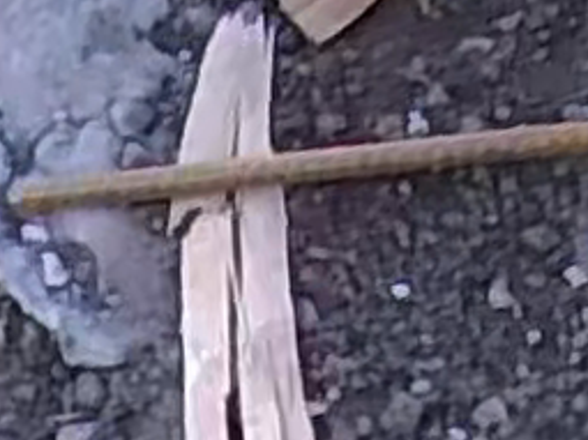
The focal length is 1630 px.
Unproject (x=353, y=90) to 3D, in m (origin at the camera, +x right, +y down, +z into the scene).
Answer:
(0.020, -0.044, 0.557)

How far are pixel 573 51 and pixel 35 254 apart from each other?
19.4cm

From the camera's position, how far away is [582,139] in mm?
542

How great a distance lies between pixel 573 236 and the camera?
54.5 centimetres

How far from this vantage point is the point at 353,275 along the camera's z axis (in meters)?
0.538

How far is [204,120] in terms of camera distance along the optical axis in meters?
0.553

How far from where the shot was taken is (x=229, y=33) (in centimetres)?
56.0

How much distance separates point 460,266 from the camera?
0.541 m

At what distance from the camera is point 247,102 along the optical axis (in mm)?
554

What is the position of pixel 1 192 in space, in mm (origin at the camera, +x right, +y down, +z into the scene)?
(-97, -9, 535)

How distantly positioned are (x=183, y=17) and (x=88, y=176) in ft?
0.222

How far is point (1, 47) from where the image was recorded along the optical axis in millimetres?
545

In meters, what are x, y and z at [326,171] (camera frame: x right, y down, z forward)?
(0.010, -0.016, 0.541)

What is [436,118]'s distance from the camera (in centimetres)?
55.4

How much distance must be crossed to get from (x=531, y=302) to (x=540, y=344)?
0.047 ft
